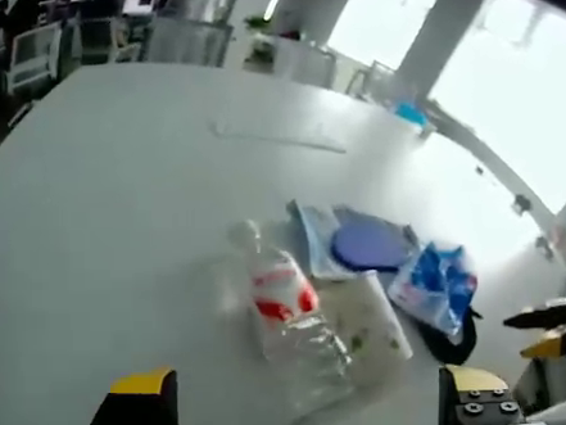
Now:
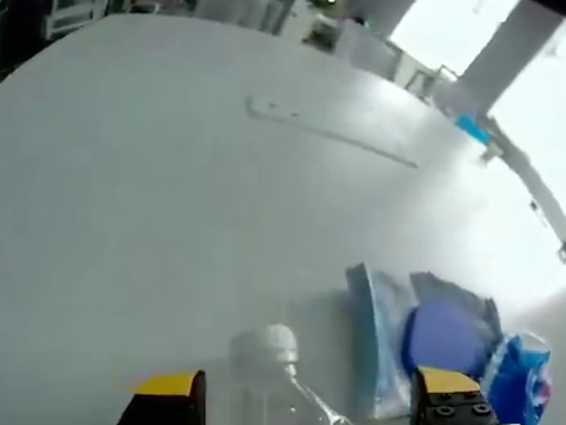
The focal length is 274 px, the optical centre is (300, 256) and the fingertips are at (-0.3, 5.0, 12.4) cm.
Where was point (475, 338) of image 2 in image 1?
[395, 248]
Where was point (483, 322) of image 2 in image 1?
[402, 239]
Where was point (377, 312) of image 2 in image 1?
[308, 226]
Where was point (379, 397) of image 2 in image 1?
[316, 270]
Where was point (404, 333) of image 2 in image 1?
[332, 240]
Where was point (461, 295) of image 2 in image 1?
[379, 223]
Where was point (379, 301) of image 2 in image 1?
[309, 221]
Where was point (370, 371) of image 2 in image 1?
[307, 256]
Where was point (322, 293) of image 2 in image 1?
[275, 223]
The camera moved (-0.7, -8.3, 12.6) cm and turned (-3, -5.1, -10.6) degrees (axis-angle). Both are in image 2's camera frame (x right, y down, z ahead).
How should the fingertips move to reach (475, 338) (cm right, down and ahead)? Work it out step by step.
Same point in image 1: (395, 248)
Lens distortion: too large to triangulate
Estimated depth ~ 22.2 cm
Right of the camera ~ 17.4 cm
Down from the camera ~ 8.2 cm
From the fingertips = (right, down, depth) - fingertips = (17.4, 8.2, 22.2) - (-0.3, 5.0, 12.4) = (17.7, 3.2, 9.8) cm
Between the fingers? no
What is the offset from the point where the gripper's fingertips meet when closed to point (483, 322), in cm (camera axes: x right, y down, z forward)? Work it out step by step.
Same point in image 1: (402, 239)
Lens distortion: too large to triangulate
Estimated depth ~ 24.2 cm
Right of the camera ~ 19.8 cm
Down from the camera ~ 7.2 cm
From the fingertips = (right, down, depth) - fingertips = (19.8, 7.2, 24.2) - (-0.3, 5.0, 12.4) = (20.1, 2.2, 11.8) cm
Between the fingers? no
